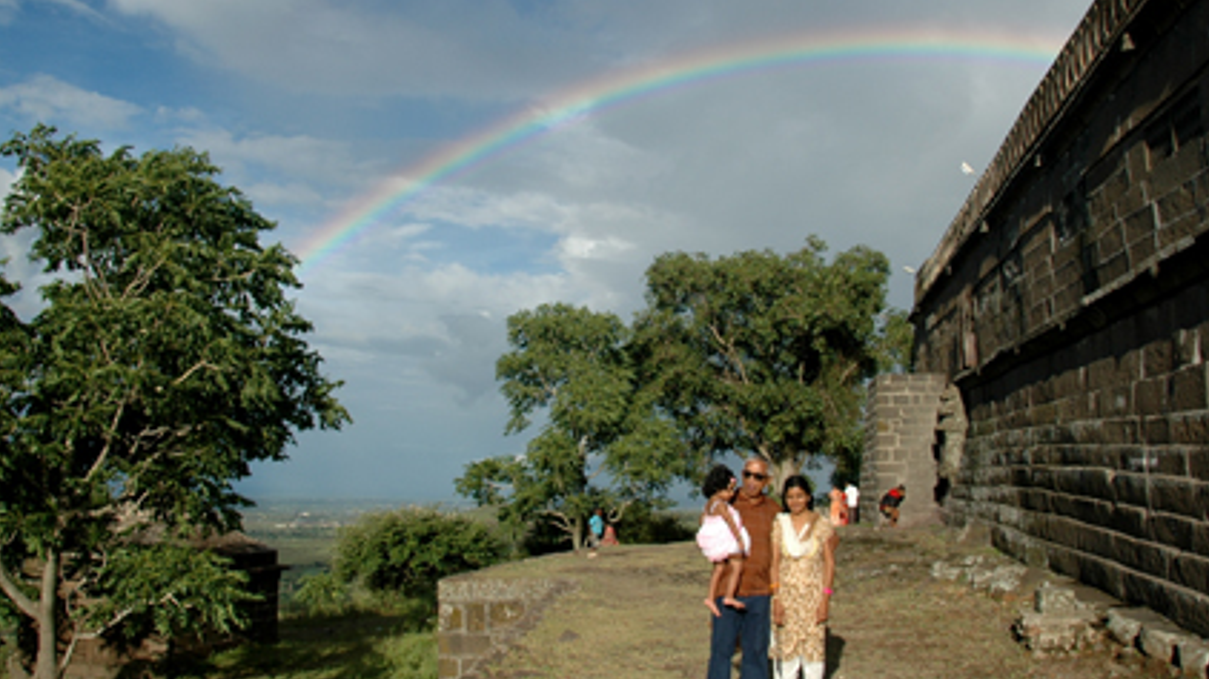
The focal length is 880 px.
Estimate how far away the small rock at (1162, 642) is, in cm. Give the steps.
Edge pixels: (1138, 637), (1181, 637)
Actual size ≈ 29.5 cm
Size in pixels = 1181 - 1138 = 43 px
Depth = focal length · actual size / size in pixels = 880 · 29.5 / 43 = 603.7 cm
